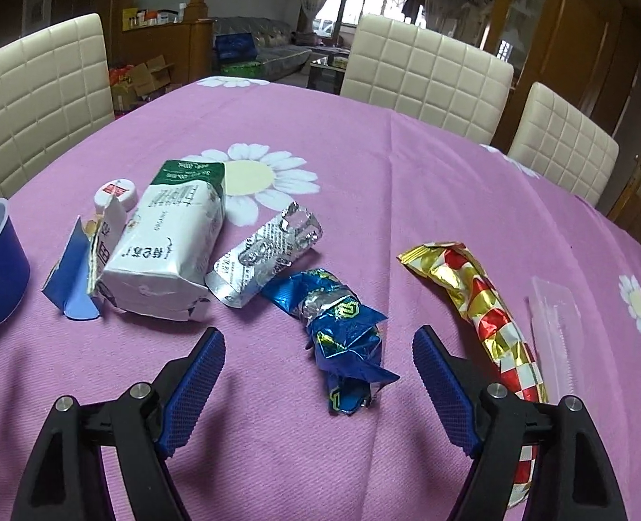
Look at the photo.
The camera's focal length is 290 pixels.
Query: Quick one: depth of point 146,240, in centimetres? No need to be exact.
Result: 13 centimetres.
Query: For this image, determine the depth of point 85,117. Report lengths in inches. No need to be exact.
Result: 16 inches.
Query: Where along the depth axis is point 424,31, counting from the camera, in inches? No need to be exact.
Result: 20 inches.
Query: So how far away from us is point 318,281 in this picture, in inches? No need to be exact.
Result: 6 inches.
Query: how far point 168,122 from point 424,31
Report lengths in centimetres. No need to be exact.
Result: 60 centimetres.
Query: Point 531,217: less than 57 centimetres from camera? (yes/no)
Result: Yes.
